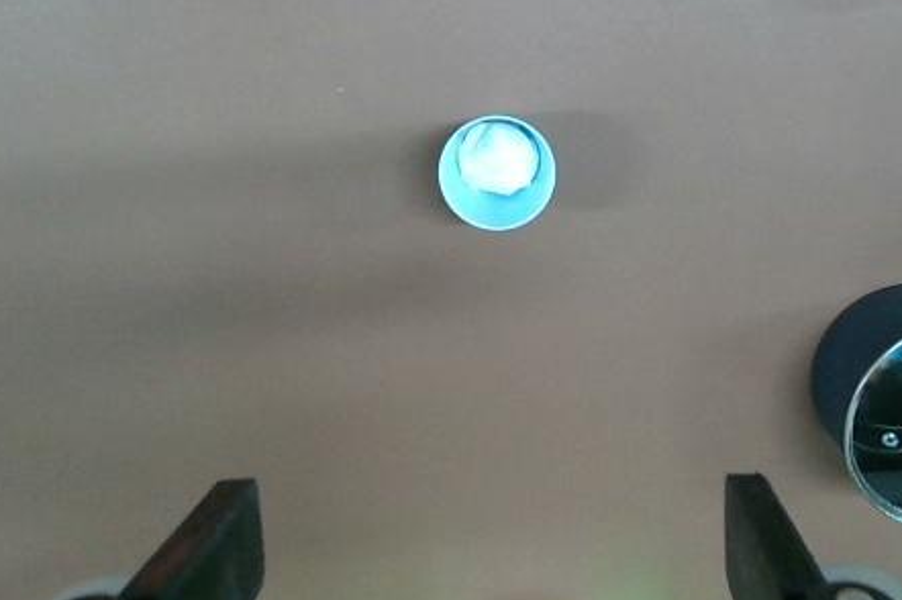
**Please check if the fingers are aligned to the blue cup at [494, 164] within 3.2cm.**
No.

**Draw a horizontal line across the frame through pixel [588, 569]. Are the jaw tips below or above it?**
Above.

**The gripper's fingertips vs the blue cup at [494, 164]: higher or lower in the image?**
Lower.

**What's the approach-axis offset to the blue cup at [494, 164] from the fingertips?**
17.2in.

